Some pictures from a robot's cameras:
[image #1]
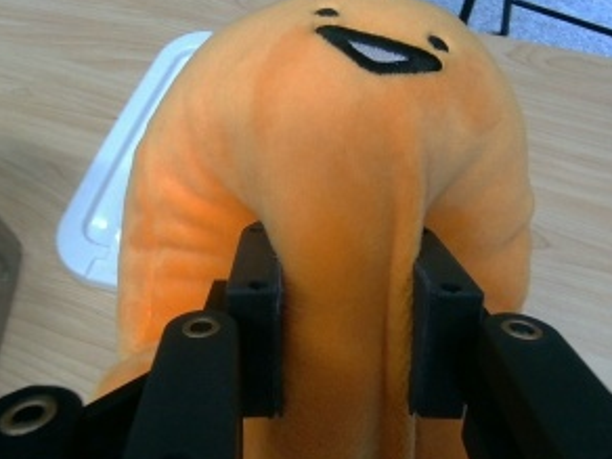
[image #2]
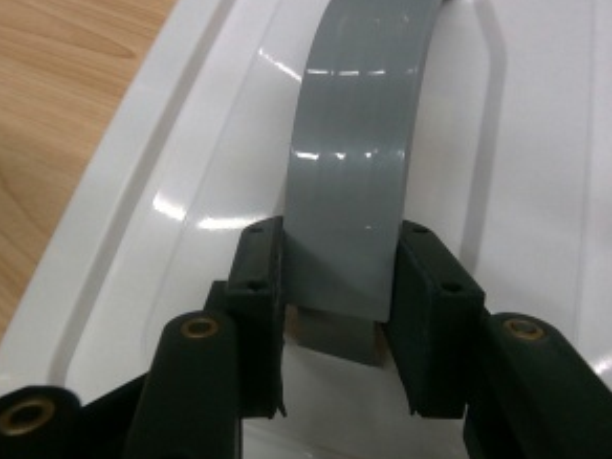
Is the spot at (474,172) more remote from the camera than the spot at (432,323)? Yep.
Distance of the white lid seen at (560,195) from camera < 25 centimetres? Yep.
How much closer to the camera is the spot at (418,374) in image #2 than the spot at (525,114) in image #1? 26.2 centimetres.
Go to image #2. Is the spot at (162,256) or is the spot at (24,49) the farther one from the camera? The spot at (24,49).
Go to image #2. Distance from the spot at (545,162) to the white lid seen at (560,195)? 1.0 centimetres.
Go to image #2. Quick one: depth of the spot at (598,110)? 13.7 centimetres.
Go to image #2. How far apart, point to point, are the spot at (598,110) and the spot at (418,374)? 10.9 centimetres.
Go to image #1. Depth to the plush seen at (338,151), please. 8.3 centimetres.
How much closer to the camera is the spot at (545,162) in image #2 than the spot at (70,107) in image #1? 23.9 centimetres.
